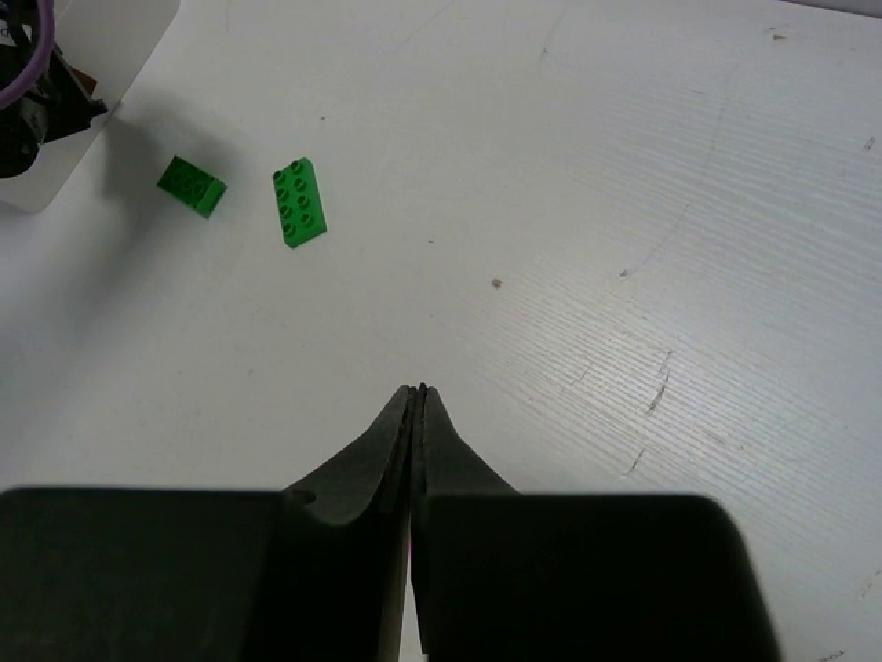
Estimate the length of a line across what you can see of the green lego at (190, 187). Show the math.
True span ≈ 3.2 cm
Endpoints: (182, 201), (202, 170)
Span in the image = √((202 - 182)² + (201 - 170)²) = 37 px
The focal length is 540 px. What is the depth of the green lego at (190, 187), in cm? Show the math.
Distance from the camera = focal length · true span / span in the image = 540 · 3.2 / 37 = 46.7 cm
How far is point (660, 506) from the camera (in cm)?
3.4
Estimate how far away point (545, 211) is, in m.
0.325
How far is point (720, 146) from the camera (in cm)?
29.3
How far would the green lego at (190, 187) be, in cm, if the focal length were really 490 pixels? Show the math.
Distance from the camera = focal length · true span / span in the image = 490 · 3.2 / 37 = 42.4 cm
